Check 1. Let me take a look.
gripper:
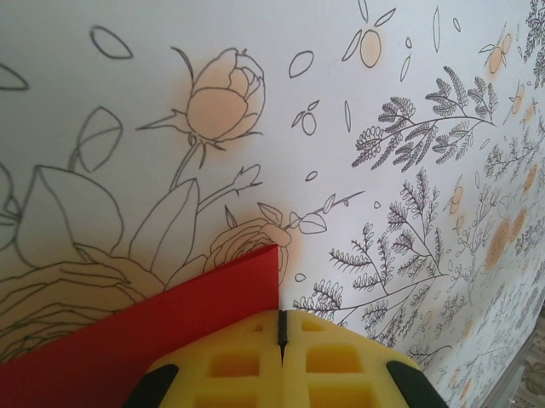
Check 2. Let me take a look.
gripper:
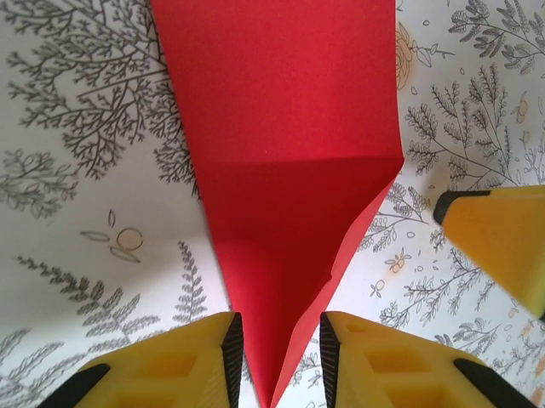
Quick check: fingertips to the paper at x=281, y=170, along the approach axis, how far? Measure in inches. 1.9 in
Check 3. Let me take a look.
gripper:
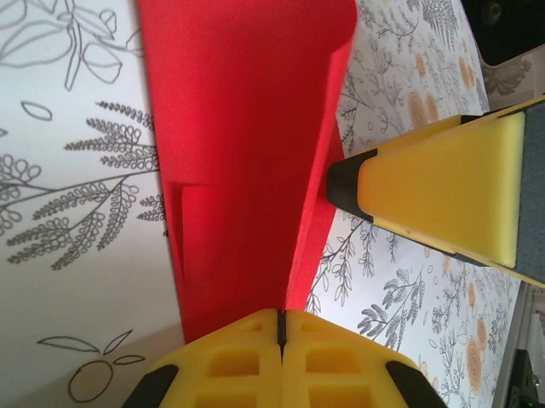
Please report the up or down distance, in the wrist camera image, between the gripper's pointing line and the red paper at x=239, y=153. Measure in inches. 1.6 in up
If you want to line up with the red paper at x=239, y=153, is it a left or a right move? left
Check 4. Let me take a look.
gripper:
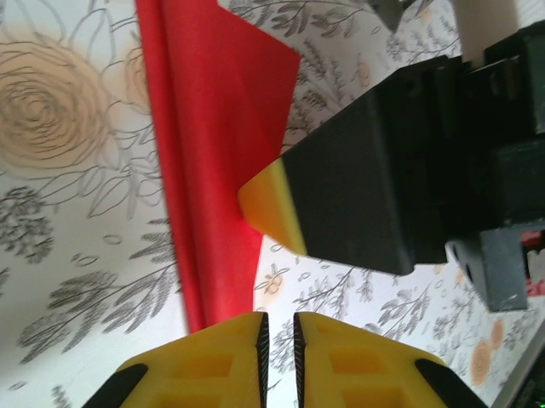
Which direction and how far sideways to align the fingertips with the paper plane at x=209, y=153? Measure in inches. 1.1 in to the left
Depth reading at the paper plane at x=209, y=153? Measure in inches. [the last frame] 5.0 in
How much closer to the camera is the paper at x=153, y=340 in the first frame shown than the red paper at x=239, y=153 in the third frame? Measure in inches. 1.3 in
